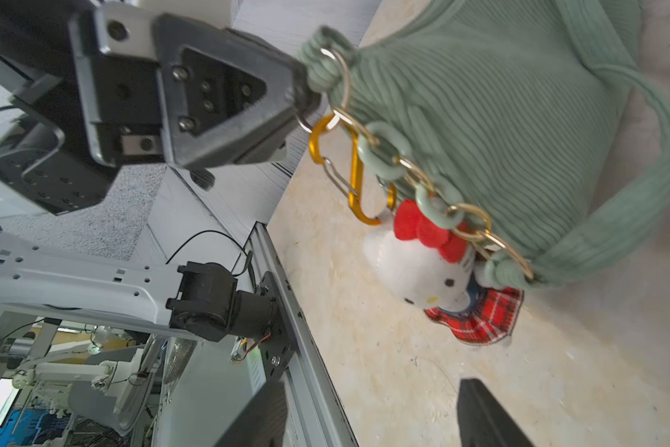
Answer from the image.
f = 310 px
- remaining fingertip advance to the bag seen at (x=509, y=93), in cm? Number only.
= 8.8
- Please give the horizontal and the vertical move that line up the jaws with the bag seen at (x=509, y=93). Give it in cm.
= right: 6.2, then up: 6.7
